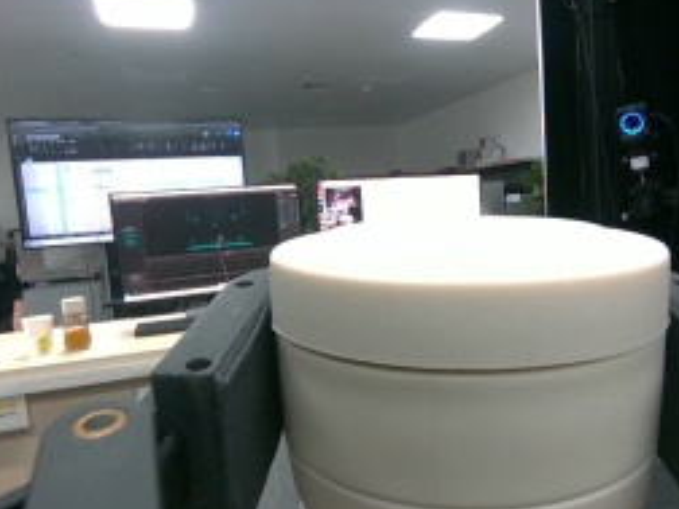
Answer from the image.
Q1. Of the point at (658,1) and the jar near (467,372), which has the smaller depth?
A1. jar near (467,372)

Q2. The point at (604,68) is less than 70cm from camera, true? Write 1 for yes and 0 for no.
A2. 0

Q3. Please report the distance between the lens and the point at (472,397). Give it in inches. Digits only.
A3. 2.6

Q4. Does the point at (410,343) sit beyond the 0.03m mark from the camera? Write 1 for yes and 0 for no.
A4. 1

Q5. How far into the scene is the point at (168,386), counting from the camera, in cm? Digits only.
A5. 7.4

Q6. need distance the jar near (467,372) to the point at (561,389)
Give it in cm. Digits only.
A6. 1.1

